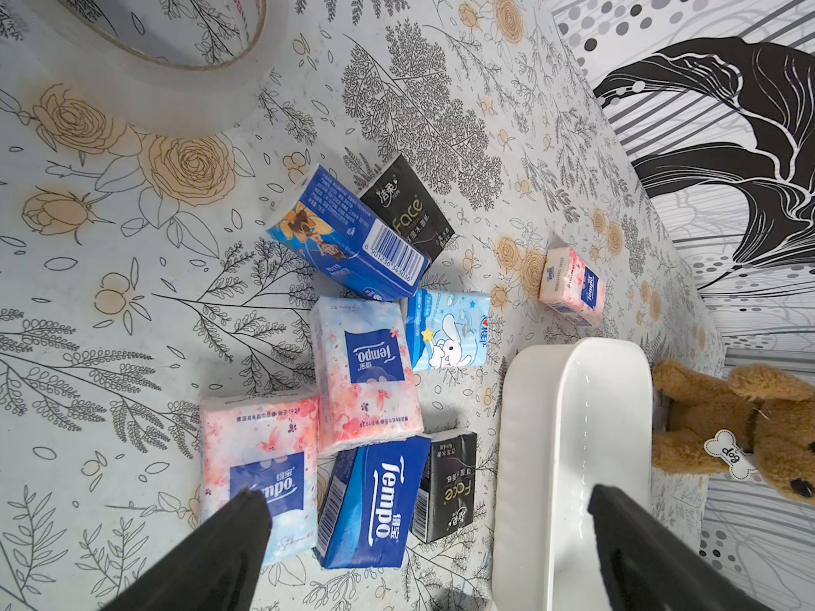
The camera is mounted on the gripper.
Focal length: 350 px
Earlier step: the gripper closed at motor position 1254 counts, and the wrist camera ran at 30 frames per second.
Prompt: how far is the dark blue packet seen at x=377, y=497 away from the gripper tips
Response: 12.1 cm

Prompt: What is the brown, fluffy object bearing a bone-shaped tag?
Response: A plush toy.

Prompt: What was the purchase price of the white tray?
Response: The photo cannot show that.

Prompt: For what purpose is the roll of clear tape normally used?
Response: Sticking or sealing things.

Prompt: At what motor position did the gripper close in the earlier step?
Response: 1254 counts.

